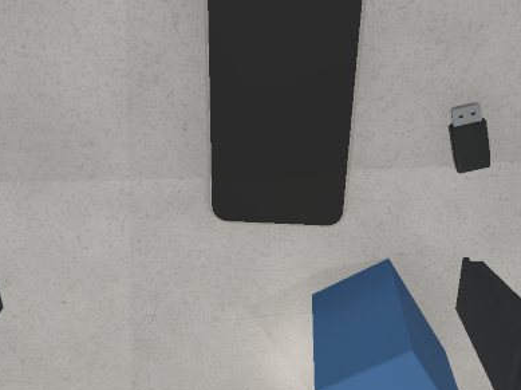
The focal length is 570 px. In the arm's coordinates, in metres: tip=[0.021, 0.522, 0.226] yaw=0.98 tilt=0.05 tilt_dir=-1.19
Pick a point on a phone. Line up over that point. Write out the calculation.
Phone: pixel (283, 62)
Going straight down, the gripper lands at: (273, 60)
Offset right in the picture ~ 0.004 m
Offset up in the picture ~ -0.001 m
Picture right, in the arm's axes = (cos(yaw), sin(yaw)) = (cos(0.98), sin(0.98)) = (0.557, 0.830)
Picture up, in the arm's axes = (-sin(yaw), cos(yaw)) = (-0.830, 0.557)
Move = offset right * picture right + offset up * picture up = 0.004 * (0.557, 0.830) + (-0.001) * (-0.830, 0.557) = (0.003, 0.003) m
Goal = tip + move = (0.021, 0.522) + (0.003, 0.003) = (0.024, 0.525) m
Length of the move = sqrt(0.003**2 + 0.003**2) = 0.004 m
Lined up to begin with (within 0.02 m)? 0.004 < 0.02, so yes
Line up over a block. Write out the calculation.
Block: pixel (389, 378)
Going straight down, the gripper lands at: (273, 60)
Offset right in the picture ~ 0.055 m
Offset up in the picture ~ -0.130 m
Picture right, in the arm's axes = (cos(yaw), sin(yaw)) = (cos(0.98), sin(0.98)) = (0.557, 0.830)
Picture up, in the arm's axes = (-sin(yaw), cos(yaw)) = (-0.830, 0.557)
Move = offset right * picture right + offset up * picture up = 0.055 * (0.557, 0.830) + (-0.130) * (-0.830, 0.557) = (0.139, -0.027) m
Goal = tip + move = (0.021, 0.522) + (0.139, -0.027) = (0.160, 0.495) m
Length of the move = sqrt(0.139**2 + (-0.027)**2) = 0.142 m
Lined up to begin with (within 0.02 m)? 0.142 >= 0.02, so no
